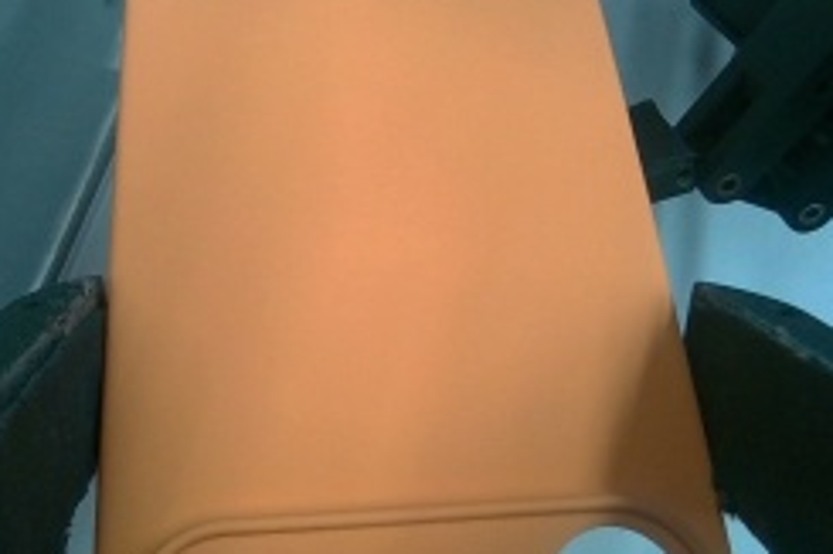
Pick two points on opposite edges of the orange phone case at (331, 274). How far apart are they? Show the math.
Actual size ≈ 6.6 cm
Edge pixels: (110, 277), (661, 272)
Size in pixels = √((661 − 110)² + (277 − 272)²) = 551 px
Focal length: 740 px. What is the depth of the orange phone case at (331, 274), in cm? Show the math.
Distance = focal length × actual size ÷ size in pixels = 740 × 6.6 ÷ 551 = 8.9 cm
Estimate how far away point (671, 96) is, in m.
0.218
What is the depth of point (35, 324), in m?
0.077
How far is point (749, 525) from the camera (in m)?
0.078
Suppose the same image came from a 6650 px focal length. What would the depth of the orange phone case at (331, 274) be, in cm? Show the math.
Distance = focal length × actual size ÷ size in pixels = 6650 × 6.6 ÷ 551 = 79.7 cm
